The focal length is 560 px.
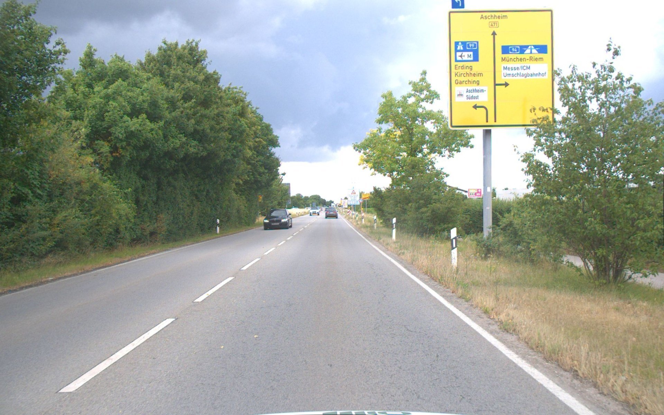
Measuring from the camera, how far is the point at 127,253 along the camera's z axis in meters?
19.4

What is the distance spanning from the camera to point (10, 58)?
12.1 m

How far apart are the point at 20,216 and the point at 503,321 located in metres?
11.4

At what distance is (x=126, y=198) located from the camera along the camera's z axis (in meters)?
21.3

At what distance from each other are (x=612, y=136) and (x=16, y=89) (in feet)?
39.9

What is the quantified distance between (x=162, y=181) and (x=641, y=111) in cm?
2114

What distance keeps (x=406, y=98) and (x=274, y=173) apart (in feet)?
87.7

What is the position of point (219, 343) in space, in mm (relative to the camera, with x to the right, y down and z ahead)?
(-1342, 1512, 6341)

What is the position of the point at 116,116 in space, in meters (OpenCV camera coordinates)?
(-7.59, -2.87, 19.14)

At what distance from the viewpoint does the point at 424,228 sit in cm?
2478

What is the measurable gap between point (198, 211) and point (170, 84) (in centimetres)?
894

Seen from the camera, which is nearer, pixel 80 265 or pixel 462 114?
pixel 80 265

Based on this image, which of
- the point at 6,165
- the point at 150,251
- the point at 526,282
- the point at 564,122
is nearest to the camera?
the point at 564,122

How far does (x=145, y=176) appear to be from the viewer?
2382cm

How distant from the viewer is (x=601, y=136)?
9.52 metres

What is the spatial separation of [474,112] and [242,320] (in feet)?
39.9

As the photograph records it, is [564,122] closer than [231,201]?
Yes

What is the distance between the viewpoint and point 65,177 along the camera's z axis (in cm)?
1555

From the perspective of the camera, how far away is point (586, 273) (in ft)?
37.1

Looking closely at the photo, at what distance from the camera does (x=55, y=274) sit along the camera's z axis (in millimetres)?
13981

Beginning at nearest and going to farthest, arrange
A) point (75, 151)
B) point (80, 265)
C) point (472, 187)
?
point (80, 265)
point (75, 151)
point (472, 187)

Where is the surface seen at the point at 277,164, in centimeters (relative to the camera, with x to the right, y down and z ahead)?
(-564, -360, 5267)

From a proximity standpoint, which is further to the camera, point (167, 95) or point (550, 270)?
point (167, 95)
